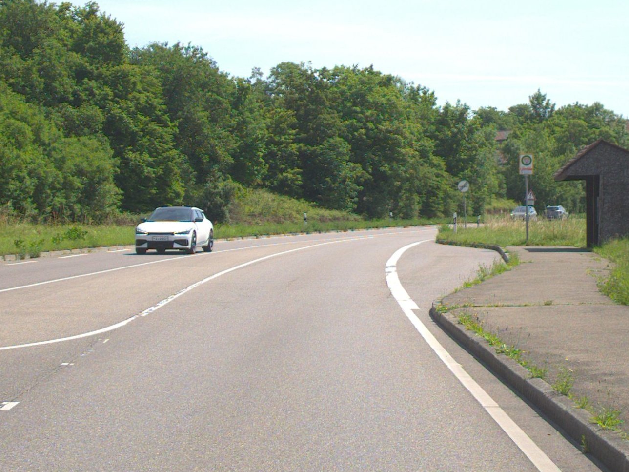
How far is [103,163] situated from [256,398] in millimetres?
65073

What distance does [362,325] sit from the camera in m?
20.9

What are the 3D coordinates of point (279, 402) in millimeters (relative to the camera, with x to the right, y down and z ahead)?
(-270, 1274, 12887)

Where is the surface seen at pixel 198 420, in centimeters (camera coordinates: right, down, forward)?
(-82, 129, 1176)

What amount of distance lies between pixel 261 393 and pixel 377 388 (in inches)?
37.8

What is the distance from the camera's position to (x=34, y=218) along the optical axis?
6033 cm

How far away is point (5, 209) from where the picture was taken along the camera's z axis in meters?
69.1

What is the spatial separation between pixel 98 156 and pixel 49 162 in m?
4.54

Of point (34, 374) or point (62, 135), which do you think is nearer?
point (34, 374)

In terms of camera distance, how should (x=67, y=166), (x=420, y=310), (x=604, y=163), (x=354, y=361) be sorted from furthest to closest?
1. (x=67, y=166)
2. (x=604, y=163)
3. (x=420, y=310)
4. (x=354, y=361)

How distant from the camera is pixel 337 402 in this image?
42.1 feet

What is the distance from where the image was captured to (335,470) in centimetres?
964

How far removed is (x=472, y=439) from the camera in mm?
10907

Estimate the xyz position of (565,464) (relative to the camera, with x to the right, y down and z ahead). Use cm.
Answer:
(146, 133, 978)

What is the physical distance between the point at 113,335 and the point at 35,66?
60.9 metres

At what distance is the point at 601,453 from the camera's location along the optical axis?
32.8 feet

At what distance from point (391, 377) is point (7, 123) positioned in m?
58.7

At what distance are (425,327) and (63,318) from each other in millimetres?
4975

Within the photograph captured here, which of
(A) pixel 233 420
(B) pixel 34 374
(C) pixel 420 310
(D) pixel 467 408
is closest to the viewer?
(A) pixel 233 420

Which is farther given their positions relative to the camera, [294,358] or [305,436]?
[294,358]

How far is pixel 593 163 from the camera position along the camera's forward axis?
47018mm

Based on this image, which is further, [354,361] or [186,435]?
[354,361]

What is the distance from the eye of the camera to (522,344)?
1605 centimetres
